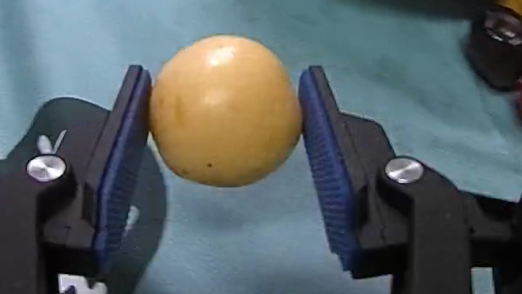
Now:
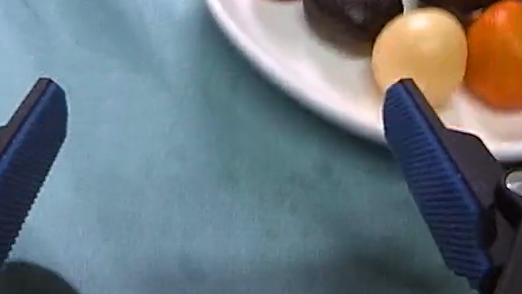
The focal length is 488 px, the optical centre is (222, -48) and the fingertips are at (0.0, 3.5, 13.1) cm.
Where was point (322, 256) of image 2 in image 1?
[332, 71]
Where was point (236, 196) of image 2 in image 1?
[258, 30]
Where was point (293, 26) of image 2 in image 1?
out of view
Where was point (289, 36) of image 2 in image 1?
out of view
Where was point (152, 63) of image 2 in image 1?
out of view
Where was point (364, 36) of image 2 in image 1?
out of view
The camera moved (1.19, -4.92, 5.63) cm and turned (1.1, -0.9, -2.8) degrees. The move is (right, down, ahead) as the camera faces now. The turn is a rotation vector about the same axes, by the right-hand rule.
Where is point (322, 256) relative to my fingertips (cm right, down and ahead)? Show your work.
Match in image 1: (332, 71)
Lens distortion: too large to triangulate
Estimated depth ≈ 14.5 cm
Right of the camera ≈ 3.5 cm
Down from the camera ≈ 10.7 cm
Offset = (right, down, depth) − fingertips = (3.5, 10.7, 14.5) − (0.0, 3.5, 13.1) = (3.5, 7.2, 1.4) cm
Between the fingers? no
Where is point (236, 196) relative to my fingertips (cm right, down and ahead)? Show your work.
Match in image 1: (258, 30)
Lens distortion: too large to triangulate
Estimated depth ≈ 16.6 cm
Right of the camera ≈ 0.5 cm
Down from the camera ≈ 9.1 cm
Offset = (right, down, depth) − fingertips = (0.5, 9.1, 16.6) − (0.0, 3.5, 13.1) = (0.5, 5.6, 3.5) cm
Between the fingers? no
